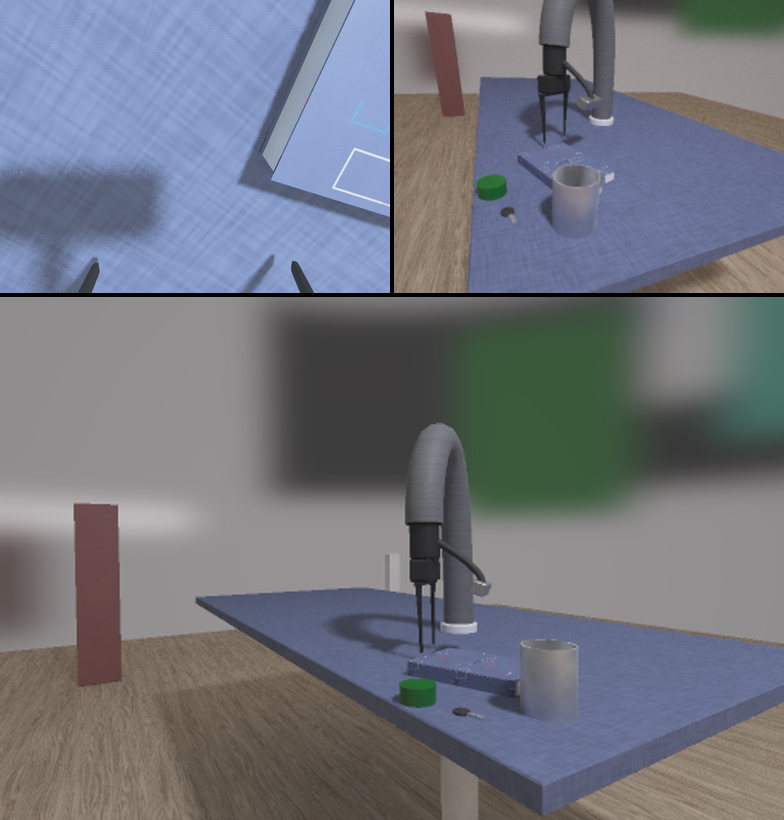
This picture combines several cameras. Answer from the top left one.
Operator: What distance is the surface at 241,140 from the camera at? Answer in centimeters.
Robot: Depth: 12.5 centimeters.
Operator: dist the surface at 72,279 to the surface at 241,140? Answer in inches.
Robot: It comes to 4.4 inches.
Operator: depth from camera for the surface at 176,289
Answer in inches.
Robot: Roughly 6.0 inches from the viewpoint.
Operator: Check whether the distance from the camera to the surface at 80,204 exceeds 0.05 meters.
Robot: yes
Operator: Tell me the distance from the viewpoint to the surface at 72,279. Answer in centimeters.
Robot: 14.8 centimeters.
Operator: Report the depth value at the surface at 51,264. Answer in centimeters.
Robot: It's about 14.4 centimeters away.
